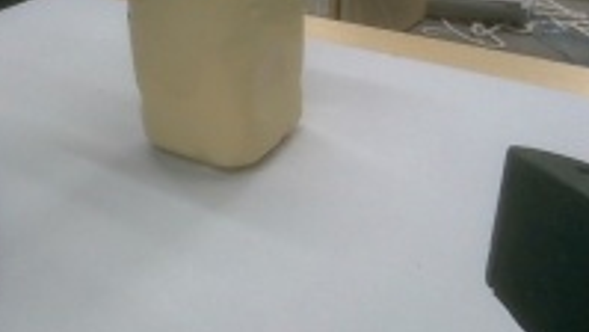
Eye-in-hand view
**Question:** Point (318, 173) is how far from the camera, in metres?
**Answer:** It's roughly 0.371 metres from the lens.

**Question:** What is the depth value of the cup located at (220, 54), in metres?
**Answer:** 0.325 metres.

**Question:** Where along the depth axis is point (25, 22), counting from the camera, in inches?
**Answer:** Close to 23.0 inches.

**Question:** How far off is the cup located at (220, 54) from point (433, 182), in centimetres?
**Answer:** Roughly 13.5 centimetres in a straight line.

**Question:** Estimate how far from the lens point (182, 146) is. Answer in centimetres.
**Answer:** Point (182, 146) sits about 37.2 centimetres away.

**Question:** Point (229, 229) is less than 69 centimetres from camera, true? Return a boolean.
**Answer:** true

